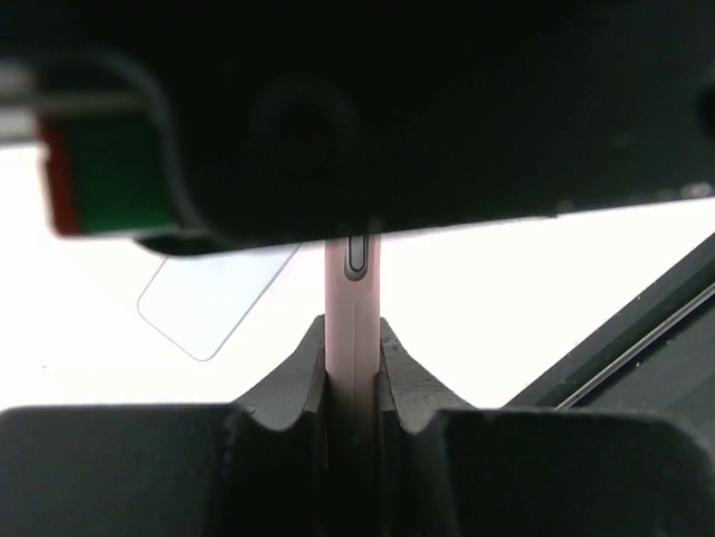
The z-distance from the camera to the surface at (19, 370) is 35.7 cm.
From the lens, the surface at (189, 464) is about 3.2 cm away.
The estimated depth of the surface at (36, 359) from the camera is 35.3 cm.
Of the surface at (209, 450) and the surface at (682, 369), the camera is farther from the surface at (682, 369).
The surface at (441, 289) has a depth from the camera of 30.7 cm.
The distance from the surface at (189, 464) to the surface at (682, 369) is 35.9 cm.
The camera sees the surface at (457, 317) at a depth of 31.0 cm.
